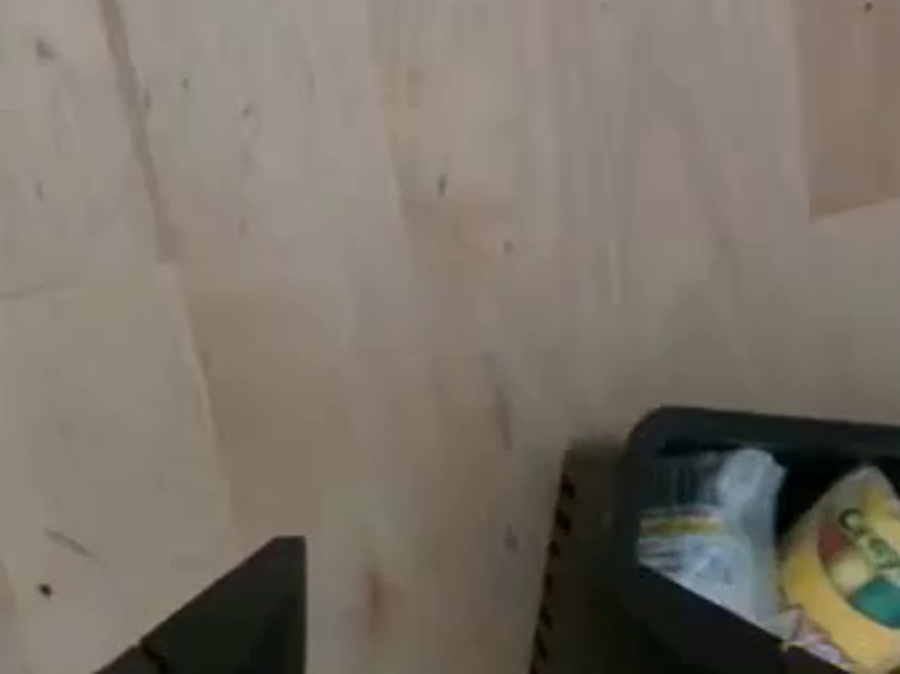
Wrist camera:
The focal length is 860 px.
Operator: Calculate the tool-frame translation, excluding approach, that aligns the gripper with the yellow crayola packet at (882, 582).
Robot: right 0.083 m, then down 0.023 m
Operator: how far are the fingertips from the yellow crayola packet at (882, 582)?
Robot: 0.093 m
